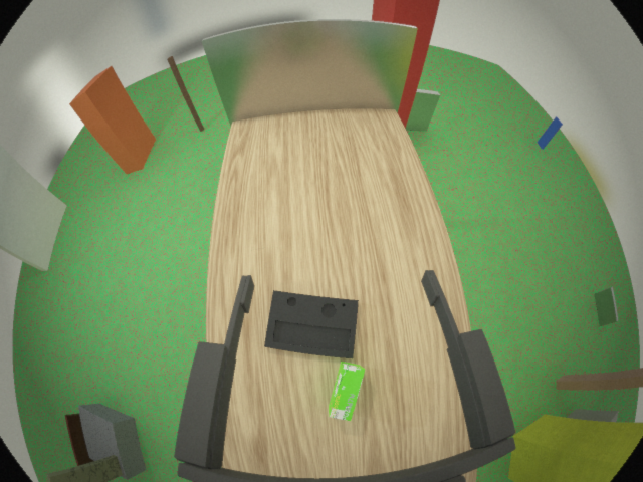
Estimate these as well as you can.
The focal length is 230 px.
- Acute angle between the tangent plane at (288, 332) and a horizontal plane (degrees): 0
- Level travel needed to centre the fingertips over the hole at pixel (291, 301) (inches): 3
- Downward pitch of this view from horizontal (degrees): 66
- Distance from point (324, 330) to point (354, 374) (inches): 4
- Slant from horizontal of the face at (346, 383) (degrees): 1
